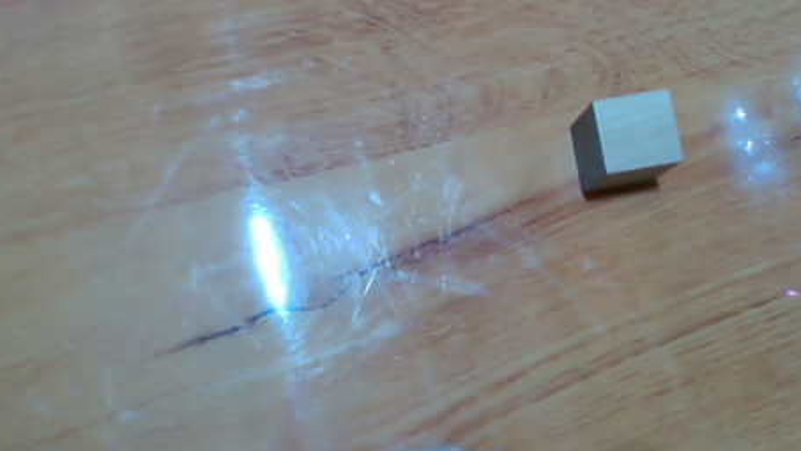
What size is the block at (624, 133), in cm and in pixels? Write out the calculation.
Physical span ≈ 3.6 cm
Opposite edges: (618, 98), (634, 185)
Span in the image = √((634 - 618)² + (185 - 98)²) = 88 px
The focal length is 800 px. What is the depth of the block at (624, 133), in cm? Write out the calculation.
Depth = focal length · physical span / span in the image = 800 · 3.6 / 88 = 32.7 cm
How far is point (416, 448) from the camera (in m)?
0.33
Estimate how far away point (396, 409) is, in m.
0.33
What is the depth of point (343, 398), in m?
0.33
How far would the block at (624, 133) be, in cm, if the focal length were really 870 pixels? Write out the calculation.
Depth = focal length · physical span / span in the image = 870 · 3.6 / 88 = 35.6 cm
